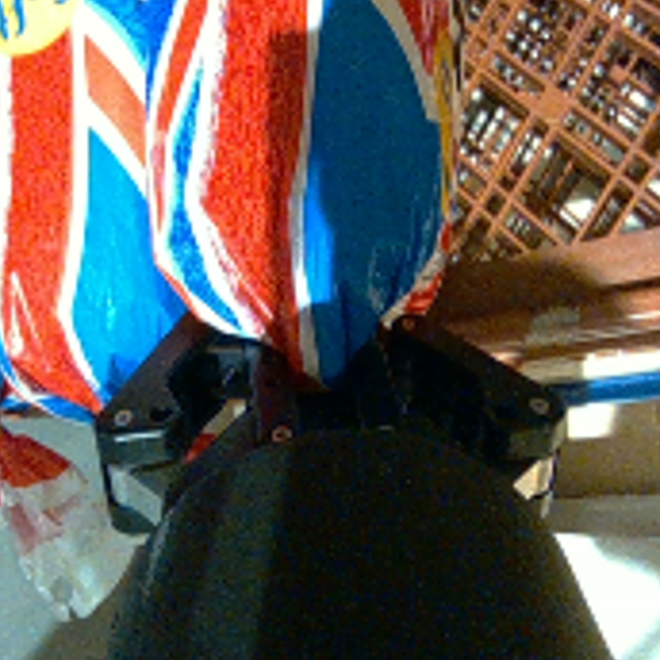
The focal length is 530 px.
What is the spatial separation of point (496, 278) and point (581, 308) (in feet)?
0.120

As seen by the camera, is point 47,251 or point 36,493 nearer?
point 47,251

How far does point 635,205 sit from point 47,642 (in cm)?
58.3

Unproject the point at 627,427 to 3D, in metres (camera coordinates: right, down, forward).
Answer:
(0.335, 0.083, 0.611)

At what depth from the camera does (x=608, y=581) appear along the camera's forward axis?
228mm

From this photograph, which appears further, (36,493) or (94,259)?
(36,493)

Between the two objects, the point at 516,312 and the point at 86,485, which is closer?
the point at 516,312

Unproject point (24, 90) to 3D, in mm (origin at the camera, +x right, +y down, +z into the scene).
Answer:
(-110, -65, 181)

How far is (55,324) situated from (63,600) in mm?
203

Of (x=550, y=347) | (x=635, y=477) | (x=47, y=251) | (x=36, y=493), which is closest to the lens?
(x=47, y=251)

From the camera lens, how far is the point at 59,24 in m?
0.179

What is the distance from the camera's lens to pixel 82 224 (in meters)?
0.180

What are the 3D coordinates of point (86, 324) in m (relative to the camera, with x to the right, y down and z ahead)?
(-0.088, -0.002, 0.183)

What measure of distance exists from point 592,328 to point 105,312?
0.197 meters

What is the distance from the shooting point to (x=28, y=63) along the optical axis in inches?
7.12

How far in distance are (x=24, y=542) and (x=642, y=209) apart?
1.181 feet

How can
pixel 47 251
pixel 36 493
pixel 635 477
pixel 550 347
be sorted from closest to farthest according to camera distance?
pixel 47 251, pixel 550 347, pixel 36 493, pixel 635 477

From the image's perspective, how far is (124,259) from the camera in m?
0.185

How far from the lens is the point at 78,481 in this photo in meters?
0.294

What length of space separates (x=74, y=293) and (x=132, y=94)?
0.190 feet

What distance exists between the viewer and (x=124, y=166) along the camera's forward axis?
0.184m

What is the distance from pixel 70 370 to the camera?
7.47 inches

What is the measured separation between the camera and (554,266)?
0.795 ft
